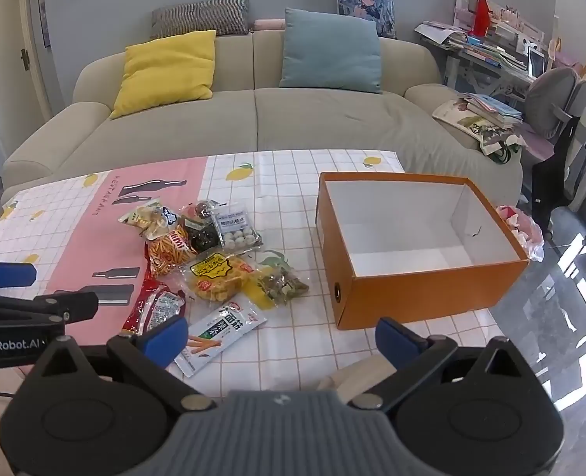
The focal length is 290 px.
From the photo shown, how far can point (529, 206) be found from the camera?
1.020m

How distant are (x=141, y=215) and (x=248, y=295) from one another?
0.245 metres

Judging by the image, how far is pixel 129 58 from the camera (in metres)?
0.994

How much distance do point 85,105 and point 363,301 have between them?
150.2 centimetres

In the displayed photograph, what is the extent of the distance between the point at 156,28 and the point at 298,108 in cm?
91.4

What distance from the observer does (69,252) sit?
467 millimetres

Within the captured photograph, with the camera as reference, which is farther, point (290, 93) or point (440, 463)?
point (290, 93)

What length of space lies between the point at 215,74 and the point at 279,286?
116.9 cm

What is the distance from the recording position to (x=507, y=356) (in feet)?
0.202

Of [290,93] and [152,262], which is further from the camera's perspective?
[290,93]

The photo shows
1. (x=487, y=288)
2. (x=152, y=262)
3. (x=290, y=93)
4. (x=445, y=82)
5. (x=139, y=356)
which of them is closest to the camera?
(x=139, y=356)

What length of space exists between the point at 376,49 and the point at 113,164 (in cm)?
116.6

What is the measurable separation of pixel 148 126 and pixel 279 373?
90.9 centimetres

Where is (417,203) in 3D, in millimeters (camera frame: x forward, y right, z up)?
(508, 233, 65)

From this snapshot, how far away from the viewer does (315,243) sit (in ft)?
1.637

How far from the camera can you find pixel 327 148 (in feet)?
2.529

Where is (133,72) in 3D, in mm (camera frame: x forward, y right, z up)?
(997, -699, 743)

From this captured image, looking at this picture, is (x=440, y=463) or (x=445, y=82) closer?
(x=440, y=463)

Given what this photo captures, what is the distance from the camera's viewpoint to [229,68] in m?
1.158

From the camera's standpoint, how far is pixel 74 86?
3.931 feet

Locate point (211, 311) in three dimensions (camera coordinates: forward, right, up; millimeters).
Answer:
(395, -116, -105)

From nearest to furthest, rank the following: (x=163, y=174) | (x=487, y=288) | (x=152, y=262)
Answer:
(x=487, y=288) < (x=152, y=262) < (x=163, y=174)

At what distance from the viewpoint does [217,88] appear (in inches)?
46.52
